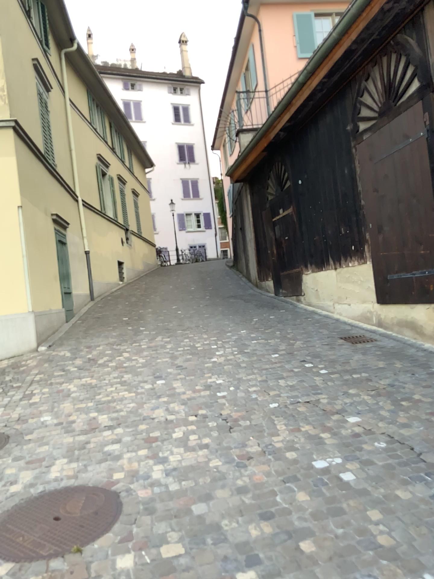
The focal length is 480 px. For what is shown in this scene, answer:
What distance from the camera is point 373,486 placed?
2.81 m

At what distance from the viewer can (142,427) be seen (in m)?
4.03

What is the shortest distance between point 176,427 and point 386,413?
1700mm

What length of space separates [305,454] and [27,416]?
278 centimetres

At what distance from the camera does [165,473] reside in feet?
10.4

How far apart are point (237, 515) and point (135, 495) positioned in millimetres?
681

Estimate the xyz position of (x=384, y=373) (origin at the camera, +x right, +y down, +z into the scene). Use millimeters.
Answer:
(1705, 874, 4918)

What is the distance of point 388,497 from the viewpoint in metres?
2.68

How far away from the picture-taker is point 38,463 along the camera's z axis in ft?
11.5

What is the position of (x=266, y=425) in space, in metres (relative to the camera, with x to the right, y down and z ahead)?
(0.39, 1.10, 3.84)

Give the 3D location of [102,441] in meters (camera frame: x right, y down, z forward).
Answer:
(-0.92, 1.22, 3.82)

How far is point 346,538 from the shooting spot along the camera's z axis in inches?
93.0

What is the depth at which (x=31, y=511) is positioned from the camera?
2.84 m

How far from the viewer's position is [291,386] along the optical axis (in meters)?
4.78

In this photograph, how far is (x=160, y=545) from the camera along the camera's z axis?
7.92 ft
